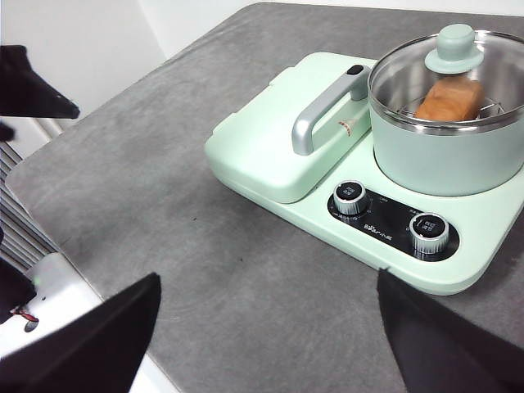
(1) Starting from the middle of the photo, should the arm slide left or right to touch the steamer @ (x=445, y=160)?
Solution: right
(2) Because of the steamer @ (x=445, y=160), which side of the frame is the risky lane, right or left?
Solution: right
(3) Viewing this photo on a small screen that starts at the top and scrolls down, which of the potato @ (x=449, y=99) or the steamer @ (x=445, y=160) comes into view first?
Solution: the potato
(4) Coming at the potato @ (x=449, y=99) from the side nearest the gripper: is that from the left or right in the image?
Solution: left
